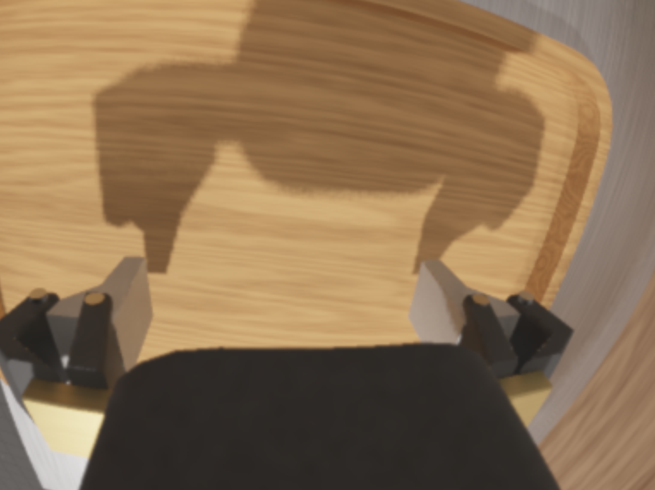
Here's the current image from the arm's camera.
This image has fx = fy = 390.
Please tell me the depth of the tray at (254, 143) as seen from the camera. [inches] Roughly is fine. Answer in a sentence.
The tray at (254, 143) sits 4 inches from the camera.
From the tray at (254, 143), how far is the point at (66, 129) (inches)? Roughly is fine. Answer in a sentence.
Taking depth into account, the tray at (254, 143) and the point at (66, 129) are 2 inches apart.
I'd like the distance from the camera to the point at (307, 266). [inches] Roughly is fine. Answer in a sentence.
From the lens, the point at (307, 266) is about 5 inches away.
